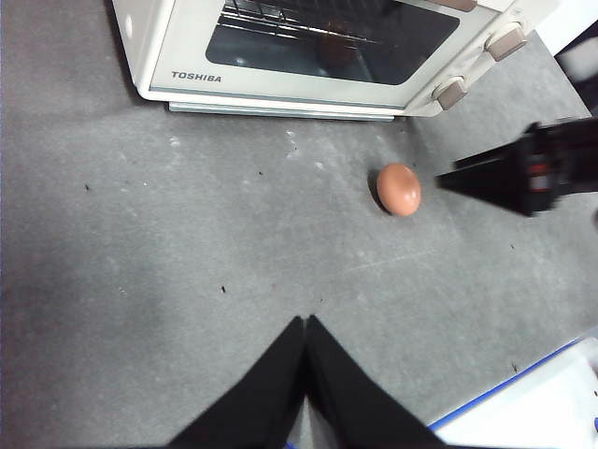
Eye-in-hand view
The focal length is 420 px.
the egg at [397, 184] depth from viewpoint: 0.446 metres.
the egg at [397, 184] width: 0.046 metres.
